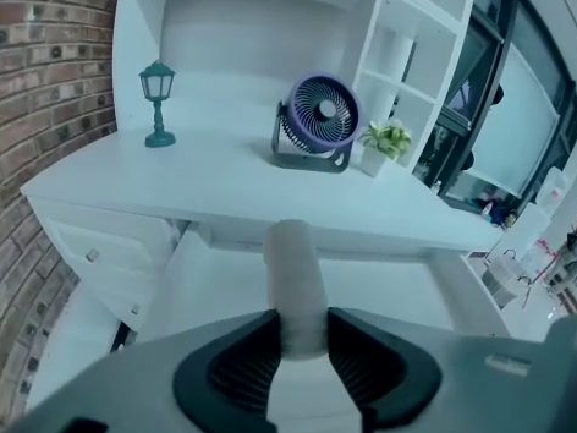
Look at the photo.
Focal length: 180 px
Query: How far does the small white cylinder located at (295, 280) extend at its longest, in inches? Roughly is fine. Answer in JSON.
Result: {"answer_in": 3}
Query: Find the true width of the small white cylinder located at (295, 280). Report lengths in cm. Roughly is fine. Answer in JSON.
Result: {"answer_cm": 3}
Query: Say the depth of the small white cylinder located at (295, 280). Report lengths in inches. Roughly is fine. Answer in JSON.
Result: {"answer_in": 4}
